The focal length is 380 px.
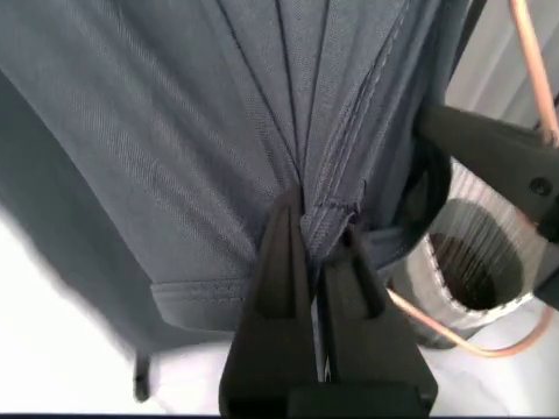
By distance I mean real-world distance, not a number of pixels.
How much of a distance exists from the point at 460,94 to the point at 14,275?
5.856 ft

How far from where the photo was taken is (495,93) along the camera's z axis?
62.47 inches

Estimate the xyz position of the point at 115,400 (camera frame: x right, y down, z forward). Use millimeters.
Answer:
(-456, 535, 1030)

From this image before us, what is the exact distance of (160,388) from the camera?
3.479 feet

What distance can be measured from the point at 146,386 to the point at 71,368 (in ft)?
0.776

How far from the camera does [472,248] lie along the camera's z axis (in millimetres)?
1257

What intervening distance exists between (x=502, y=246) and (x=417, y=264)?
0.388 meters

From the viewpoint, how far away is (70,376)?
3.488ft

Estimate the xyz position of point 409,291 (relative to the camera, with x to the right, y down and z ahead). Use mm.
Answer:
(340, 215, 990)

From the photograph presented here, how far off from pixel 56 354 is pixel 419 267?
1.060 m

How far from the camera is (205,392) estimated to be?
3.489 ft

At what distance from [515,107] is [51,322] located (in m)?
2.031

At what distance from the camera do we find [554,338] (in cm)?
122.7

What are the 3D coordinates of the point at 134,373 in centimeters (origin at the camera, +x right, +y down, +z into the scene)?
(-41.1, 46.6, 105.3)

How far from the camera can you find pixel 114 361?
3.605 feet

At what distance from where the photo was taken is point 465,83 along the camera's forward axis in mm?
1483

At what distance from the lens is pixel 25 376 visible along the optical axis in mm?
1051

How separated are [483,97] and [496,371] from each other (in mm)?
1071
